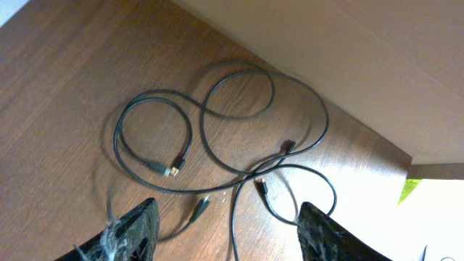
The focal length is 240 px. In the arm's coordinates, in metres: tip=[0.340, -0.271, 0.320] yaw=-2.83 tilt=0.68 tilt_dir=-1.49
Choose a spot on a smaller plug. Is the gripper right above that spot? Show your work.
Smaller plug: at (204, 203)
Going straight down, the gripper lands at: (196, 192)
Gap right in the picture ≈ 0.013 m
Gap up in the picture ≈ -0.018 m
Picture right, in the arm's axes = (cos(yaw), sin(yaw)) = (cos(-2.83), sin(-2.83)) = (-0.952, -0.307)
Picture up, in the arm's axes = (-sin(yaw), cos(yaw)) = (0.307, -0.952)
Move = gap right × picture right + gap up × picture up = 0.013 × (-0.952, -0.307) + (-0.018) × (0.307, -0.952) = (-0.018, 0.013) m
Goal = tip + move = (0.340, -0.271) + (-0.018, 0.013) = (0.322, -0.258) m
Length of the move = √((-0.018)² + 0.013²) = 0.022 m
Lined up (within 0.02 m)? 0.022 ≥ 0.02, so no
